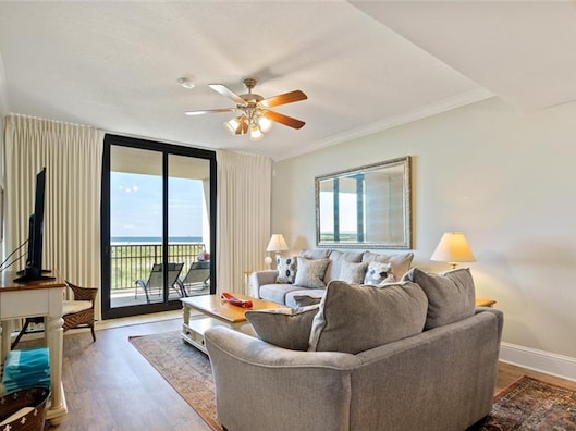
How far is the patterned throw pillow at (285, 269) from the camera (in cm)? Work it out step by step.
Endpoints: (286, 256), (286, 283)
True size ≈ 39.0 cm
Size in the image = 283 - 256 = 27 px
Focal length ≈ 340 px
Depth = focal length * true size / size in the image = 340 * 39.0 / 27 = 491.1 cm
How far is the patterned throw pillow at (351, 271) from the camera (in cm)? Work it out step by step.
Endpoints: (339, 273), (366, 272)
True size ≈ 31.3 cm
Size in the image = sqrt((366 - 339)^2 + (273 - 272)^2) = 27 px
Depth = focal length * true size / size in the image = 340 * 31.3 / 27 = 394.1 cm
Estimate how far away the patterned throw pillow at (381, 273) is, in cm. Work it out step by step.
Endpoints: (364, 280), (395, 280)
True size ≈ 33.8 cm
Size in the image = 395 - 364 = 31 px
Depth = focal length * true size / size in the image = 340 * 33.8 / 31 = 370.7 cm
